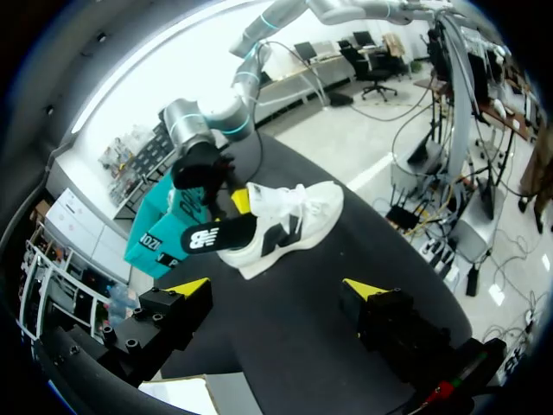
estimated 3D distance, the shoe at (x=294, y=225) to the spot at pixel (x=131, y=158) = 10.4 feet
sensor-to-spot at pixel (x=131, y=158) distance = 7.2 feet
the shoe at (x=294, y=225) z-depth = 1.1 feet
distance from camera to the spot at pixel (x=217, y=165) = 1.1 feet
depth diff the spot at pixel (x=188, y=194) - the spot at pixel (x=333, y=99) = -6.1 feet
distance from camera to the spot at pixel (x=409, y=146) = 4.5 feet
